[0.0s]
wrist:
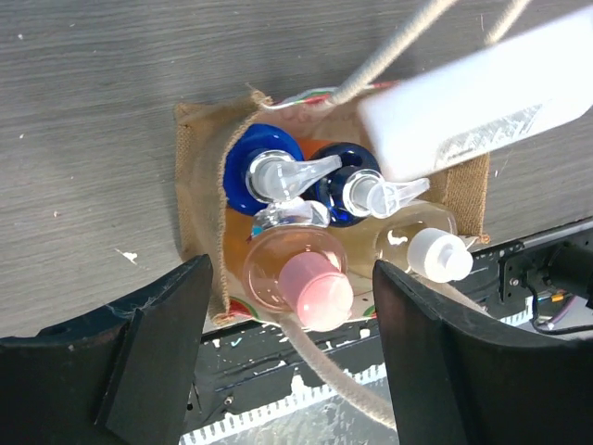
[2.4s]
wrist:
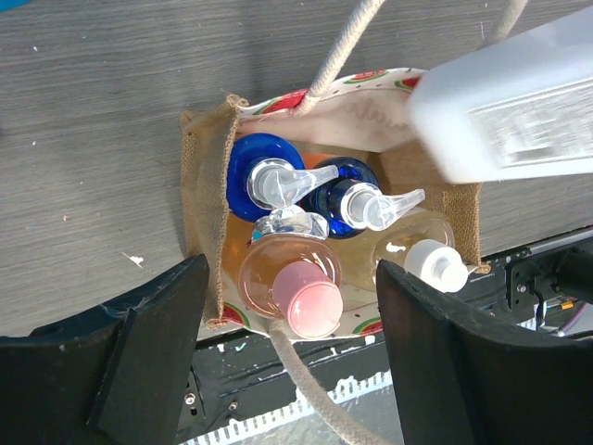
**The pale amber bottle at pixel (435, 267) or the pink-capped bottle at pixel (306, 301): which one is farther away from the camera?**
the pale amber bottle

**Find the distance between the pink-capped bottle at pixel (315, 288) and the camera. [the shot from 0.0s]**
16.8 cm

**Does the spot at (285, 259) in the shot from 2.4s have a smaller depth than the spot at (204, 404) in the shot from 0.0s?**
yes

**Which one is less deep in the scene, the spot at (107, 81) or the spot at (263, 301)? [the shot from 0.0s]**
the spot at (263, 301)

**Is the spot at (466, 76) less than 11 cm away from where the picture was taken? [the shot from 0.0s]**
no

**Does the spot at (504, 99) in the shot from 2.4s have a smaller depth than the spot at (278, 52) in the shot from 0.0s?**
yes

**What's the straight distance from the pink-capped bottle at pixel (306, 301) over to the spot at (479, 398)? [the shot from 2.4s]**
10.6 cm

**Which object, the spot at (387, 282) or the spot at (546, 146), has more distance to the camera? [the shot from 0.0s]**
the spot at (546, 146)

